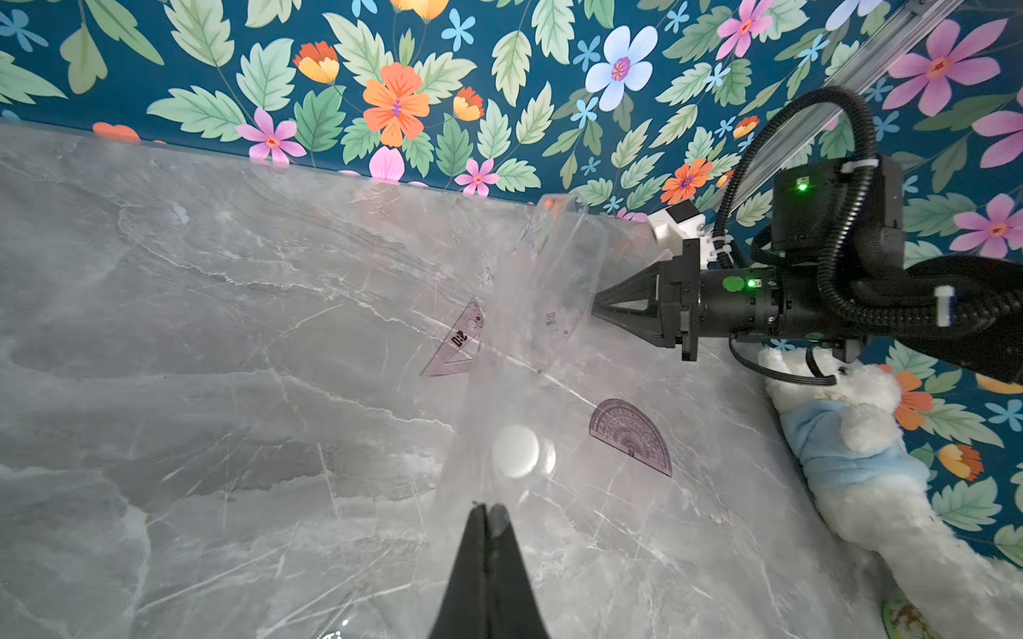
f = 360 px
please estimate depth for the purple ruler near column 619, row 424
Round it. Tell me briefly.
The z-distance from the camera to the purple ruler near column 619, row 424 is 38 cm.
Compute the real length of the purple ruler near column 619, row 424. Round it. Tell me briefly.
Along its longest axis, the purple ruler near column 619, row 424 measures 9 cm.
